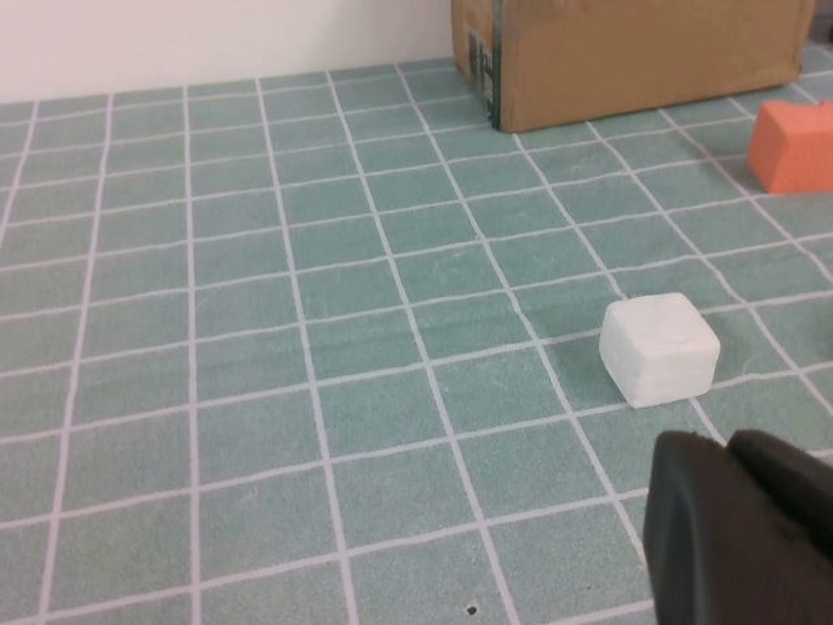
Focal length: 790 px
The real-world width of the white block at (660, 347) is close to 0.046 meters.
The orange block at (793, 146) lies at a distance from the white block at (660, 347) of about 0.177 meters.
